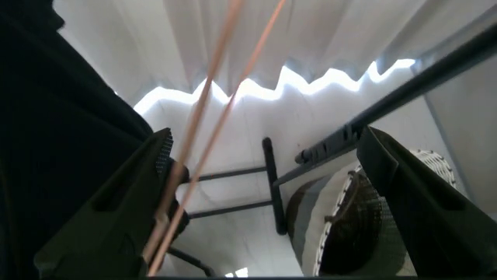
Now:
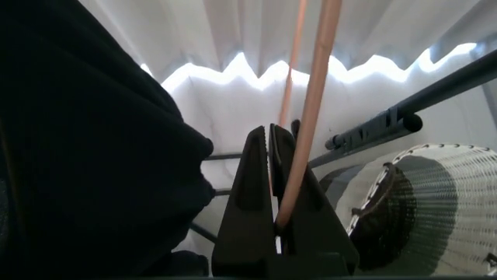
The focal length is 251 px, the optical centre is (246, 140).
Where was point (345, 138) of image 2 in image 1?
[312, 152]
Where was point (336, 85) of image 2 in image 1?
[300, 101]
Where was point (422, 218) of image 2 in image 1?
[387, 220]
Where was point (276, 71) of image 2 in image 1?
[243, 89]
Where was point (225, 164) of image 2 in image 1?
[201, 186]
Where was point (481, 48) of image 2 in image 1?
[419, 62]
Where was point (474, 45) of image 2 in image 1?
[413, 61]
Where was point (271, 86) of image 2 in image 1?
[241, 106]
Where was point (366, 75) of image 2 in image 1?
[326, 90]
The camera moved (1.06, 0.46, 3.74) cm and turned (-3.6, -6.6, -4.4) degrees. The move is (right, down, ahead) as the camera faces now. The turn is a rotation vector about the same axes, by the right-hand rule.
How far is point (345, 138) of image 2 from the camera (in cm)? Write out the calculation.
In image 1: (312, 152)
Lens distortion: small
Without the rotation = (312, 152) rotated by (3.6, 6.6, 4.4) degrees = (343, 143)
Disparity in y = 143 - 138 = 5 px, too small to triangulate
Depth by eye ≈ 52.1 cm
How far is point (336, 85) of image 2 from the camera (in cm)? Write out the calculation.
In image 1: (300, 101)
Lens distortion: small
Without the rotation = (300, 101) rotated by (3.6, 6.6, 4.4) degrees = (336, 89)
Disparity in y = 89 - 85 = 4 px, too small to triangulate
Depth by eye ≈ 111.7 cm
